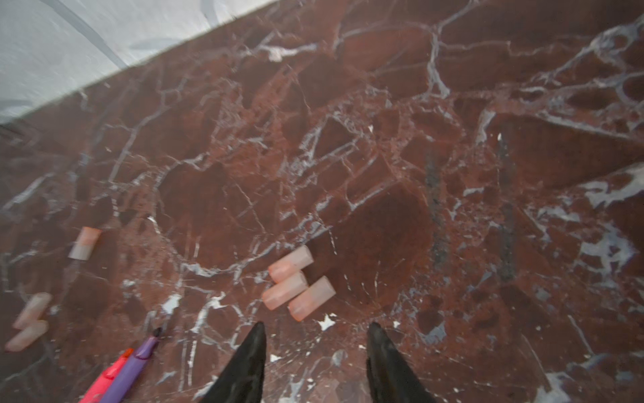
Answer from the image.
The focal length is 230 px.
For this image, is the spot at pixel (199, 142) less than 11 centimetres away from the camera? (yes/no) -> no
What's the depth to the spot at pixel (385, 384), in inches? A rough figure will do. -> 3 inches
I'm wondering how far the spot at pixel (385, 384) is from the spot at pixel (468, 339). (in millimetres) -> 117 millimetres
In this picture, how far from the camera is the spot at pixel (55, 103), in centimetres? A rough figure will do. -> 43 centimetres
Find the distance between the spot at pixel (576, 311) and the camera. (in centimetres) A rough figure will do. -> 14 centimetres
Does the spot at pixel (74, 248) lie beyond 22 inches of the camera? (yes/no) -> no
